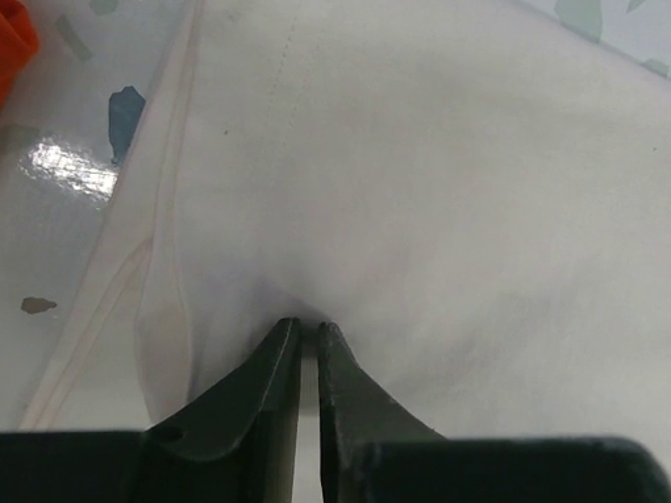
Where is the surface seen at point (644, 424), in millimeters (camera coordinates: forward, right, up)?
(181, 110, -61)

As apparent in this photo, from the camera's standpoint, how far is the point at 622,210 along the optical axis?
0.503 feet

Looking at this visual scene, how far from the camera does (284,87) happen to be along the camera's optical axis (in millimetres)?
130

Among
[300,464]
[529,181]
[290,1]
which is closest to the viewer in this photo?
[290,1]

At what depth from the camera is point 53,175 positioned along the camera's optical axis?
130mm

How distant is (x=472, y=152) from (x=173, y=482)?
0.122 meters

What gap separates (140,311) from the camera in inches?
5.78

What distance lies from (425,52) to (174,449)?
11.0 cm

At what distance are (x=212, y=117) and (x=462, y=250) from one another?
0.079 metres

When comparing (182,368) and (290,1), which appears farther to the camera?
(182,368)

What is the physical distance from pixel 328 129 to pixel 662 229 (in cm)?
10.9

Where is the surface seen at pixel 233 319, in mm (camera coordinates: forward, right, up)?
(151, -30, -20)

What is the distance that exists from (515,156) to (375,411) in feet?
0.301

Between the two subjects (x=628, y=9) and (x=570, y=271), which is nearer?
(x=628, y=9)

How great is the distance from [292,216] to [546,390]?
0.103 meters

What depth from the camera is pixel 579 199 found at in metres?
0.150

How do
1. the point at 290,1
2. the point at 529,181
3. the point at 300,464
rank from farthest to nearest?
the point at 300,464, the point at 529,181, the point at 290,1

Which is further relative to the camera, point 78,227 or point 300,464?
point 300,464

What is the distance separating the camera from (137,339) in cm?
15.0

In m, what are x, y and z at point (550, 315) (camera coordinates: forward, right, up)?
(0.161, 0.068, -0.020)

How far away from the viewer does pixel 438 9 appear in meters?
0.128

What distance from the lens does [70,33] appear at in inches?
4.71

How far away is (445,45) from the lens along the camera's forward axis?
131 millimetres
